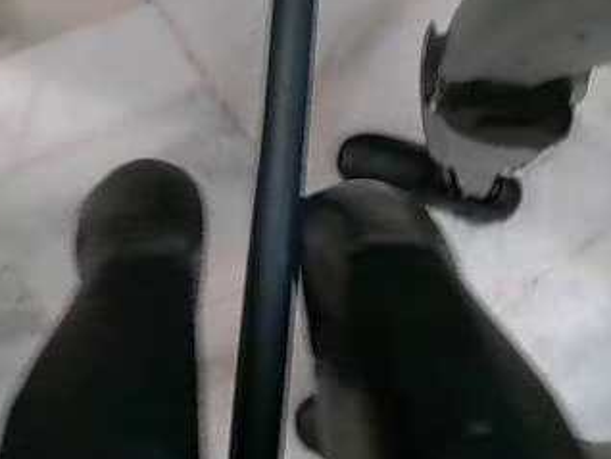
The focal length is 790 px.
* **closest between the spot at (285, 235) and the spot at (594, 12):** the spot at (285, 235)
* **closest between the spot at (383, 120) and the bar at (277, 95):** the bar at (277, 95)
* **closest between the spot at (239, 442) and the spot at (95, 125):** the spot at (239, 442)
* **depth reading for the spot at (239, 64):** 84.4cm
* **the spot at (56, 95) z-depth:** 81.5cm
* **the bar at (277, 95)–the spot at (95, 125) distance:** 75.8cm
